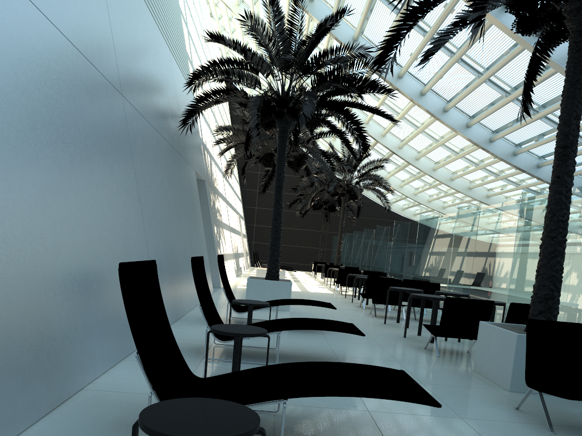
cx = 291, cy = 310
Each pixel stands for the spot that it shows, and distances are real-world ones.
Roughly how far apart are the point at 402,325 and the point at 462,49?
8.00 metres

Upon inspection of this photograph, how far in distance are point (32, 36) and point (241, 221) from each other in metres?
27.0

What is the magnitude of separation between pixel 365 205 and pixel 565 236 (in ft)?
101

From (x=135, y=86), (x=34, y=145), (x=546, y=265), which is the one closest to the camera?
(x=34, y=145)

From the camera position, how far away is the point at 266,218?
117 feet

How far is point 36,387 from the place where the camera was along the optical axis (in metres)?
3.43

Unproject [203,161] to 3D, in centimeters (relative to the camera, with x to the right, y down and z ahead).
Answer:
(-266, -450, 1501)

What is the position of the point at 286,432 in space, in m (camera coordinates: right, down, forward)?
(-0.03, 0.89, 3.60)

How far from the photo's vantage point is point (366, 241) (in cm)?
2216

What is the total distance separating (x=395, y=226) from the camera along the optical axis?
16474mm

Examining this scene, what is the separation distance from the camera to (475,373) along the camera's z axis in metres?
6.24

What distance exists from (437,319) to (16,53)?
1018cm

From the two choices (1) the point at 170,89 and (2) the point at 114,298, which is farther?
(1) the point at 170,89

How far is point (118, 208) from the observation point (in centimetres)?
587

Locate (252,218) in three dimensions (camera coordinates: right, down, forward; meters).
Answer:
(-2.79, -6.55, 35.51)

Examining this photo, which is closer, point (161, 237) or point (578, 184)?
point (161, 237)

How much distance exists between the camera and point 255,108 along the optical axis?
971 centimetres

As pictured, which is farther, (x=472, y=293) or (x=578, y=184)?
(x=578, y=184)

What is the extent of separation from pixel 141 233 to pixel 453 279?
23.3 feet

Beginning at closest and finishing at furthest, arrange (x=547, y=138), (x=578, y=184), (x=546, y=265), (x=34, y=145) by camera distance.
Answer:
1. (x=34, y=145)
2. (x=546, y=265)
3. (x=547, y=138)
4. (x=578, y=184)

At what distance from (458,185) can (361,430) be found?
2180 centimetres

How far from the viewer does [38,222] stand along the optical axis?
379cm

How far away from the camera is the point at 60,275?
4054mm
